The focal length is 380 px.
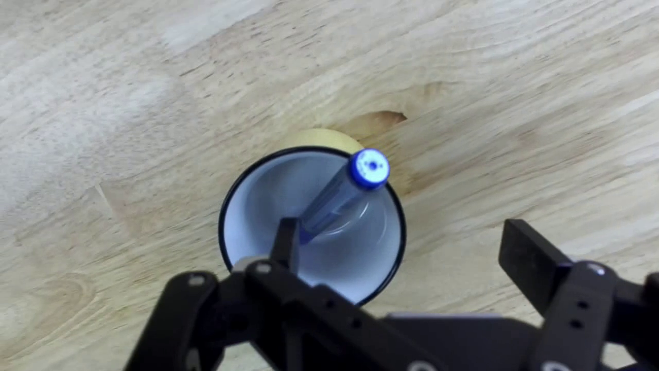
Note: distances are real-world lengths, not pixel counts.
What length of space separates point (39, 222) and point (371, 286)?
25.9 centimetres

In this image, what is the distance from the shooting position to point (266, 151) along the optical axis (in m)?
0.27

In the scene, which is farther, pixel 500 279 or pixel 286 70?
pixel 500 279

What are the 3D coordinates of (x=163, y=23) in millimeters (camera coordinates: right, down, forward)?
(-107, -105, 242)

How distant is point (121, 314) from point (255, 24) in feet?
0.84

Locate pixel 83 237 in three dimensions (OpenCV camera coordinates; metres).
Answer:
(-0.192, 0.039, 0.292)

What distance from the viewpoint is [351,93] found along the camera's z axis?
253 mm

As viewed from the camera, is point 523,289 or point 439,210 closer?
point 523,289

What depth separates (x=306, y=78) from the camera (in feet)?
0.82

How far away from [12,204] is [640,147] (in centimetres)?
45.6

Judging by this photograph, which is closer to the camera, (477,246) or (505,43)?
(505,43)

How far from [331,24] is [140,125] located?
0.15m

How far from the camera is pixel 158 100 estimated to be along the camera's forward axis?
0.844 ft

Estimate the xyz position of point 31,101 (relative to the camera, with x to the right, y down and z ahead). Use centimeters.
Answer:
(-20.6, -5.9, 25.9)

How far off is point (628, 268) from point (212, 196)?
322 millimetres

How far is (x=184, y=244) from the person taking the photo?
0.29 m

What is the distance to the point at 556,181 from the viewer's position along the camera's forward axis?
0.885ft

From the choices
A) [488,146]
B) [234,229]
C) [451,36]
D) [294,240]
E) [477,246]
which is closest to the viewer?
[294,240]

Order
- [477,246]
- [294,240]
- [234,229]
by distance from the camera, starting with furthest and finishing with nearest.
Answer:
[477,246]
[234,229]
[294,240]

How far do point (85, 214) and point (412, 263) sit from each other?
0.25m

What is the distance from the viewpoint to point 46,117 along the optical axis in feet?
0.86

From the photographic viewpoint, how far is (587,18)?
235 millimetres

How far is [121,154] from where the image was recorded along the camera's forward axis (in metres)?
0.27
